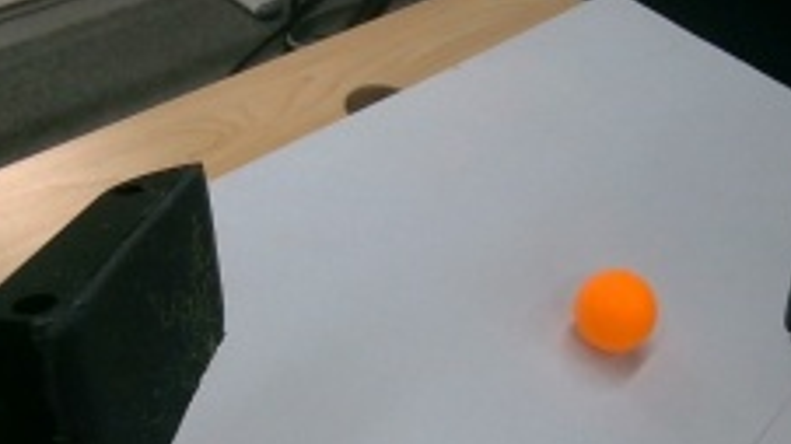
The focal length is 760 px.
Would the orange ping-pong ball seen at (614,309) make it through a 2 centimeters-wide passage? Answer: no
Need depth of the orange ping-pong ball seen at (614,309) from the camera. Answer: 0.358 meters
